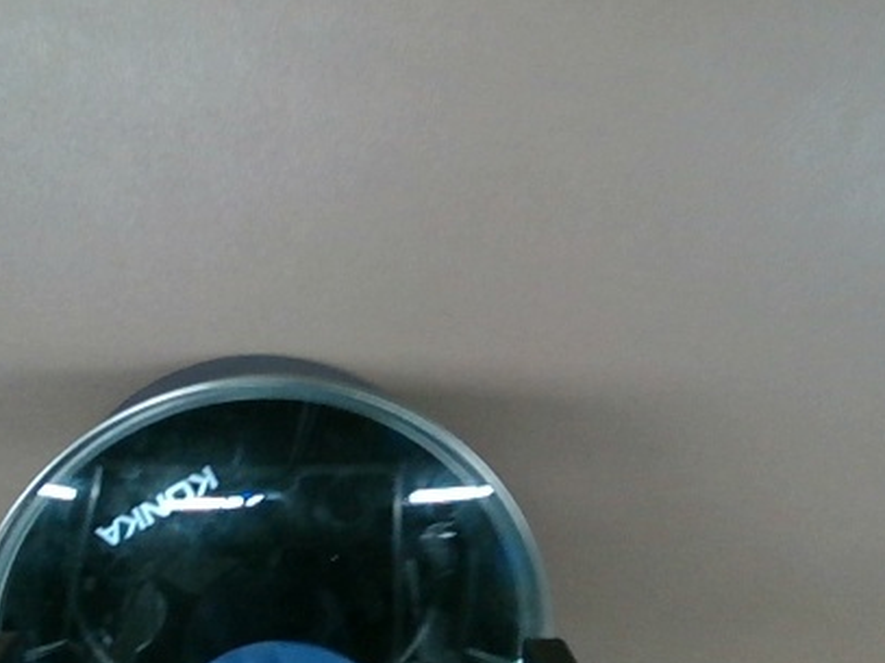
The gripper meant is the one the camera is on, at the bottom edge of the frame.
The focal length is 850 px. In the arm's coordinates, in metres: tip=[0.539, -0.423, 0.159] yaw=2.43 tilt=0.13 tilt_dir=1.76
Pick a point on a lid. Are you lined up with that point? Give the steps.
Lid: at (262, 501)
Going straight down, the gripper lands at: (263, 501)
Offset right in the picture ≈ 0.000 m
Offset up in the picture ≈ 0.000 m
Picture right, in the arm's axes = (cos(yaw), sin(yaw)) = (cos(2.43), sin(2.43)) = (-0.757, 0.653)
Picture up, in the arm's axes = (-sin(yaw), cos(yaw)) = (-0.653, -0.757)
Move = offset right × picture right + offset up × picture up = 0.000 × (-0.757, 0.653) + 0.000 × (-0.653, -0.757) = (0.000, 0.000) m
Goal = tip + move = (0.539, -0.423) + (0.000, 0.000) = (0.539, -0.423) m
Distance to move = √(0.000² + 0.000²) = 0.000 m
Lined up (within 0.02 m)? 0.000 < 0.02, so yes
